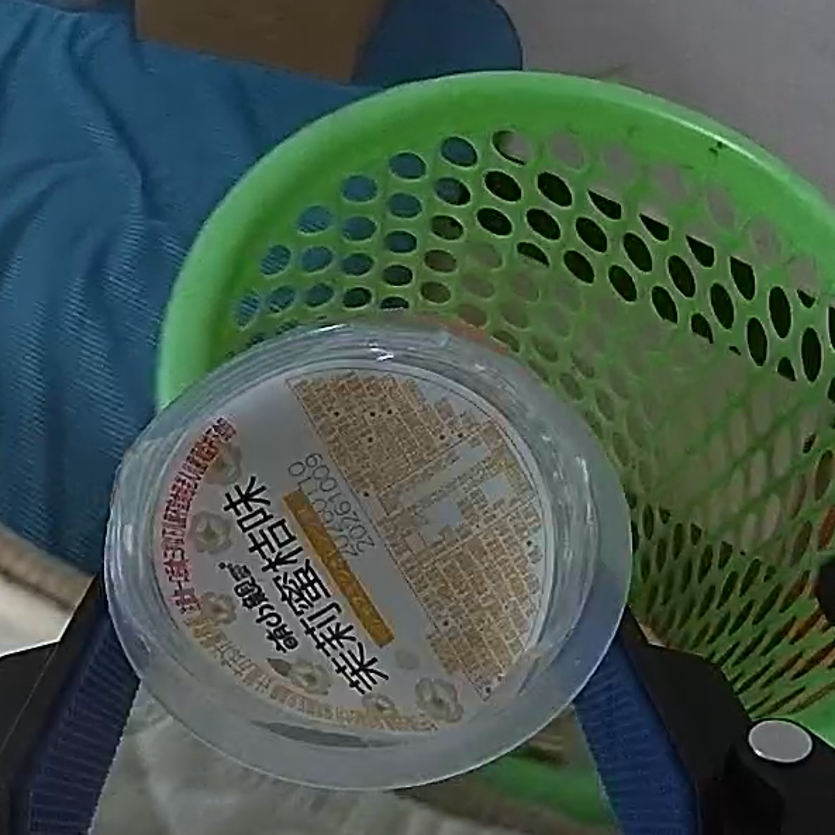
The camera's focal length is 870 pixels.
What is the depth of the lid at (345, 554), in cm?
11.0
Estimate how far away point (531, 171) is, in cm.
34.2
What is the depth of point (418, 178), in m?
0.329
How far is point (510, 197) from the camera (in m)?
0.355
